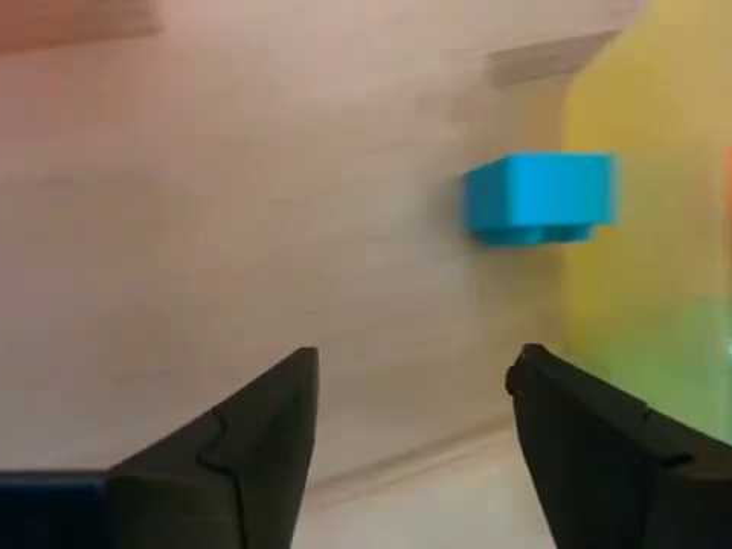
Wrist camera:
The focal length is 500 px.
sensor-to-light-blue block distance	5.1 inches
